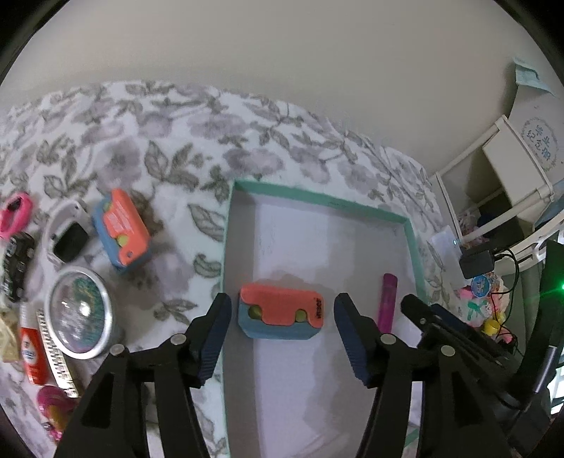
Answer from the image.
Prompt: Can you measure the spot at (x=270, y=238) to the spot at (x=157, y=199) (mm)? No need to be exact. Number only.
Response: 116

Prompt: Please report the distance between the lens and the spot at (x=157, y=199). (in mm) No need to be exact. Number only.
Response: 181

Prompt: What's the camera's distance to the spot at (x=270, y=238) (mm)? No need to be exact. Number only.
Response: 205

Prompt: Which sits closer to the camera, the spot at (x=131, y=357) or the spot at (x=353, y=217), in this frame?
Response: spot at (x=131, y=357)

